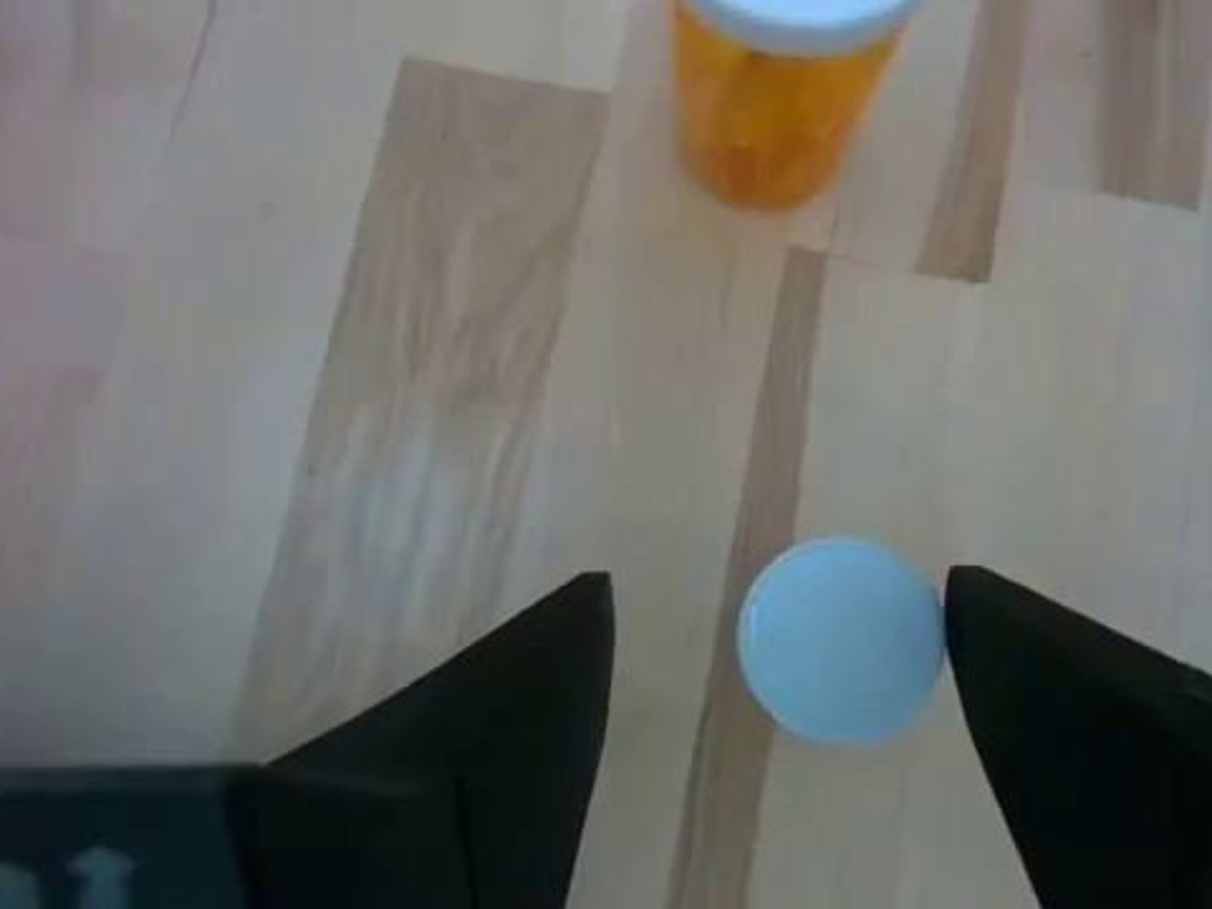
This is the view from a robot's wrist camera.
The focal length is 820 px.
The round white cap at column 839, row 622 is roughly 3 cm across.
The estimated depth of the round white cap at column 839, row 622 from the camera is 10 cm.
